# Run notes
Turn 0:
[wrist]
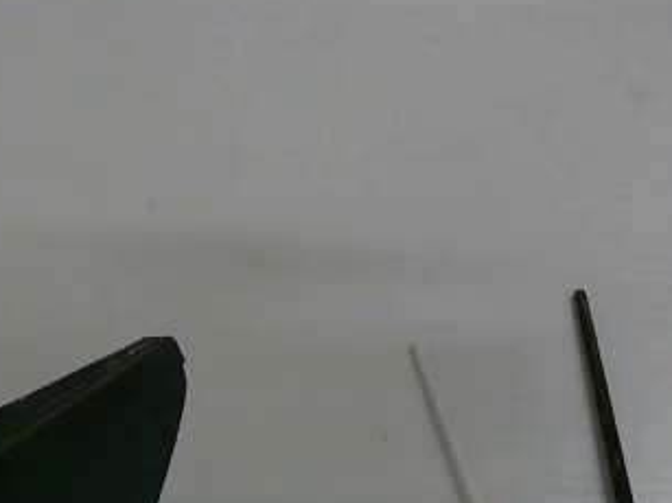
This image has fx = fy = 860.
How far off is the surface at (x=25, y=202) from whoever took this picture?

10.4 inches

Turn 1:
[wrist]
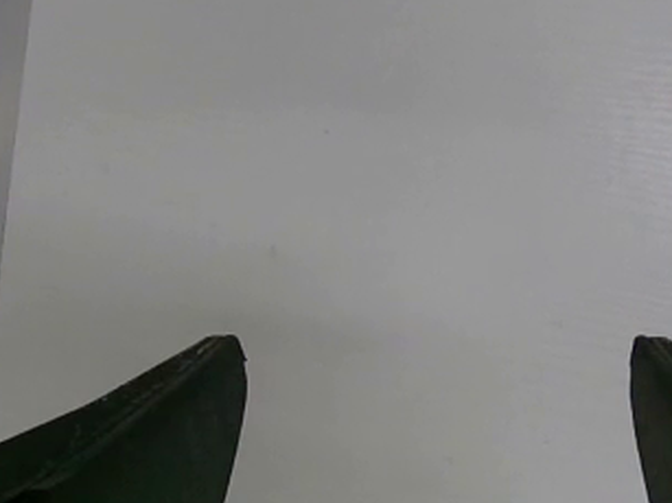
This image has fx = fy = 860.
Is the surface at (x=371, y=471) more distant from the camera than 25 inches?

no

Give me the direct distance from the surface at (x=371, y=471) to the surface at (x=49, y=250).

5.7 inches

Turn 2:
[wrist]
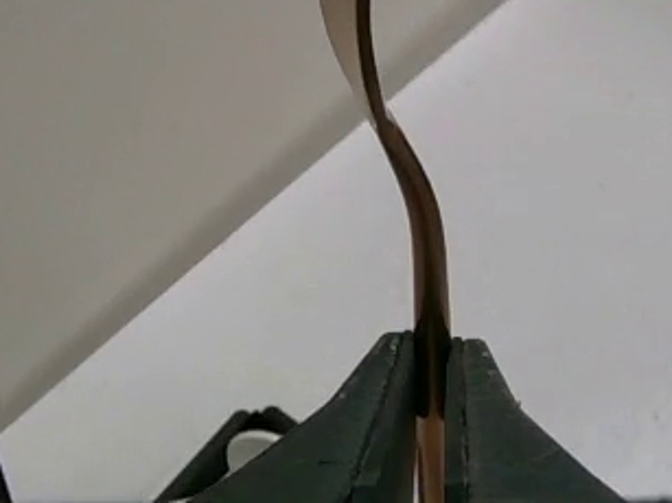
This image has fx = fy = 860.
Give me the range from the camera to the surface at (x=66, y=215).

19.4 inches

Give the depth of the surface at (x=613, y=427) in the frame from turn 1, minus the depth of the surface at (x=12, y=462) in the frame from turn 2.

-8.5 inches

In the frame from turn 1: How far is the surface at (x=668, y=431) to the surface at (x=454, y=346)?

7.5 inches

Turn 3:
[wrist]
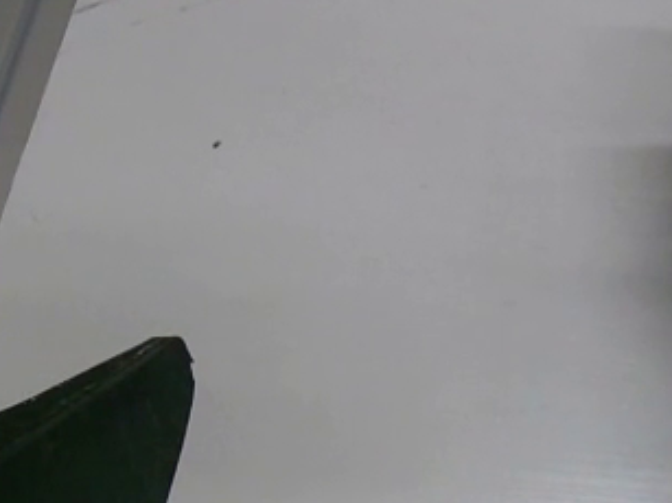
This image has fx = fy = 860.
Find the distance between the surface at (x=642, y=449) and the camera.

14.3 inches

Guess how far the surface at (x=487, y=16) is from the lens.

19.7 inches

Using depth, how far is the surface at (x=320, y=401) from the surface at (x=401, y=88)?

7.3 inches

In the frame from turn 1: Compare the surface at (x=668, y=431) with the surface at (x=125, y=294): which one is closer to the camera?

the surface at (x=668, y=431)

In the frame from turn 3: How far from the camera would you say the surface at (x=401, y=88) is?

18.7 inches

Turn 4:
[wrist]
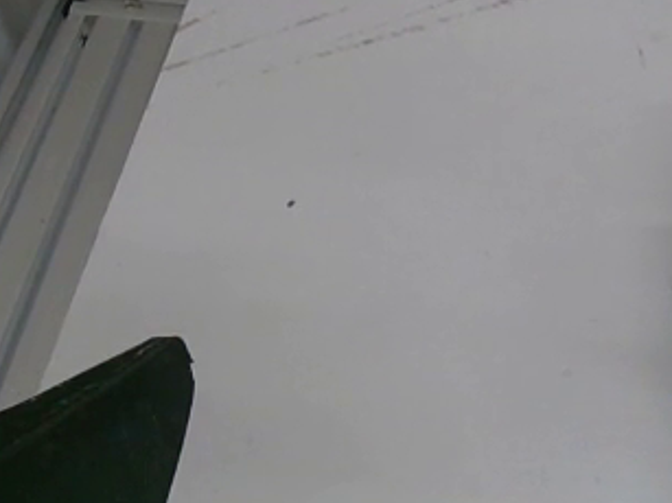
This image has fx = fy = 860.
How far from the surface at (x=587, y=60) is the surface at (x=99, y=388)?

18.6 inches

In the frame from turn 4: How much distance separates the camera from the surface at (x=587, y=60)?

20.9 inches

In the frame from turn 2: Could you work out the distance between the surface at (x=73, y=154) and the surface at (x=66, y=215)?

1.5 inches

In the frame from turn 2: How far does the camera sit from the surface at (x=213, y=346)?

20.8 inches

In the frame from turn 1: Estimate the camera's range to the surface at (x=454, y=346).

12.0 inches

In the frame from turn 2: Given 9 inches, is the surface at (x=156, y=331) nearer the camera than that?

no

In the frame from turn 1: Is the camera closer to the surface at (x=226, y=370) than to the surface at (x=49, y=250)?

yes

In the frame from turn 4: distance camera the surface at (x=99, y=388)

4.8 inches

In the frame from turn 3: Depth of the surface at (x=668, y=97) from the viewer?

18.4 inches

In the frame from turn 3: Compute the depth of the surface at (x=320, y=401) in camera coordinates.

15.1 inches

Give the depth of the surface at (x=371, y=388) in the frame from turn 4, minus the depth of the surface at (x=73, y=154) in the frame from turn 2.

-2.5 inches

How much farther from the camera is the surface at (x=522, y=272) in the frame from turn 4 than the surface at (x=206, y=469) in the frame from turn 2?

4.3 inches

